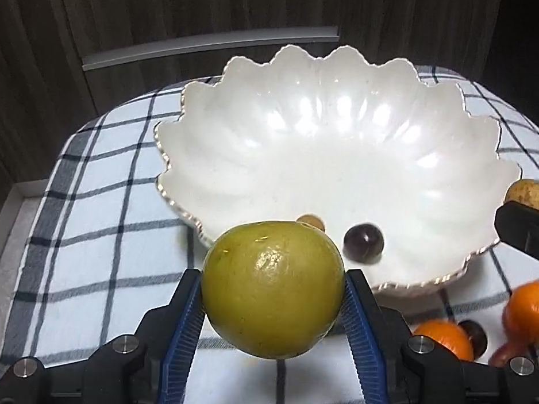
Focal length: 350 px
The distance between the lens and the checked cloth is 25 cm.
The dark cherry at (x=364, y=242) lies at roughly 23 cm from the camera.
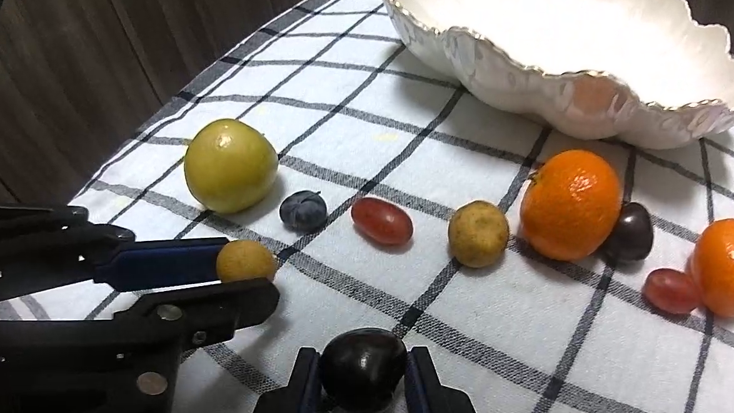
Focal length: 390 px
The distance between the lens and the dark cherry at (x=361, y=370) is 10 cm.
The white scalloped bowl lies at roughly 25 cm from the camera.
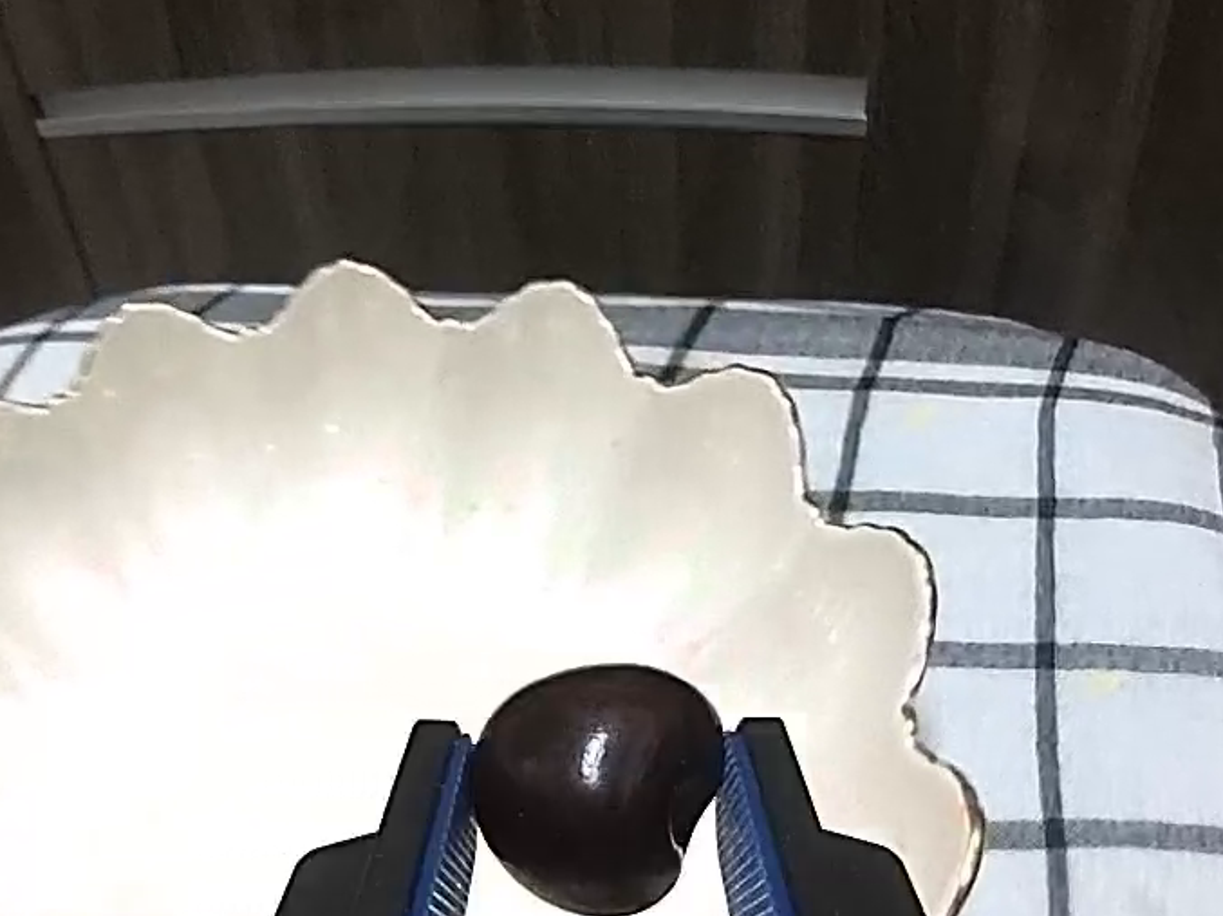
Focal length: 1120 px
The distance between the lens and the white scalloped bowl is 29 cm.
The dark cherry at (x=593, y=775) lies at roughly 10 cm from the camera.
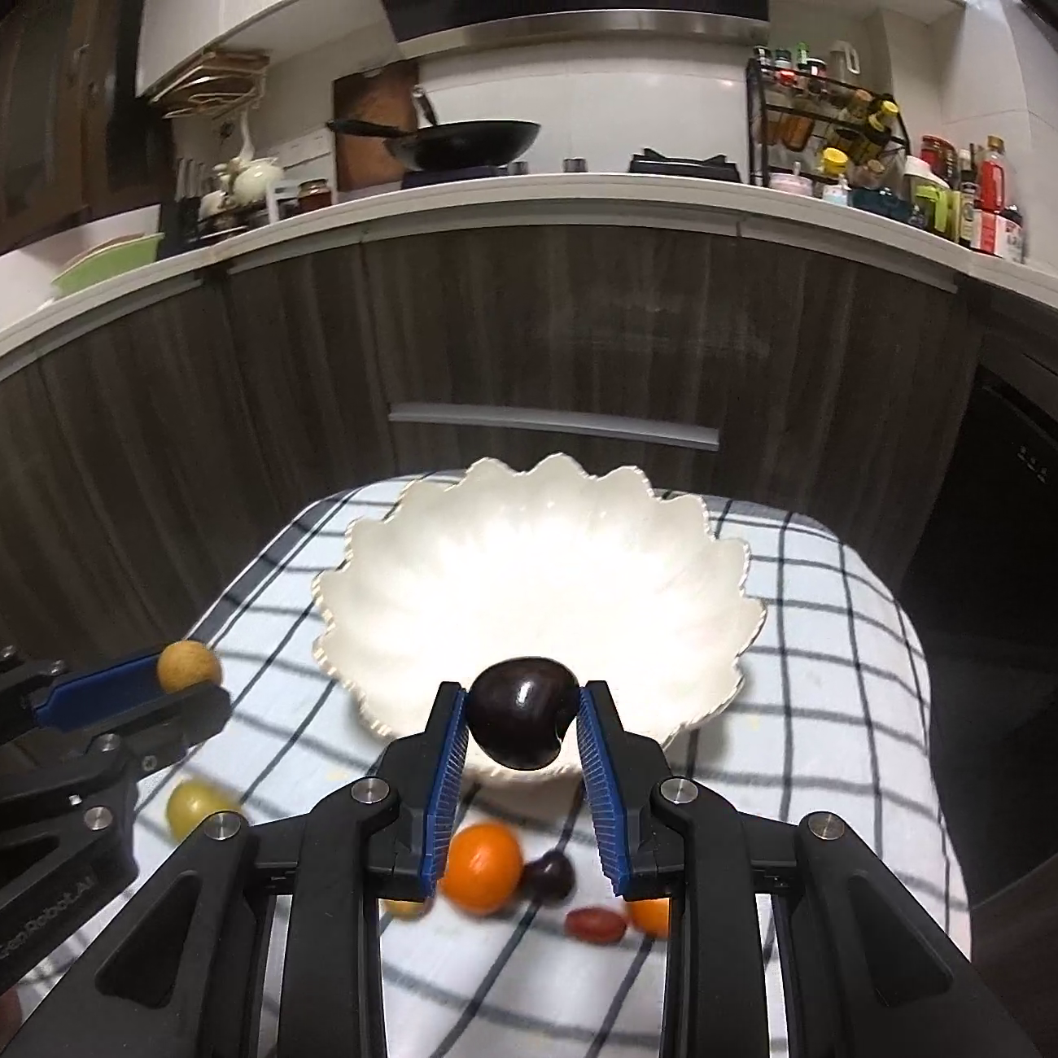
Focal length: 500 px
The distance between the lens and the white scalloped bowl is 38 cm.
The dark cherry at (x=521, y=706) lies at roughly 10 cm from the camera.
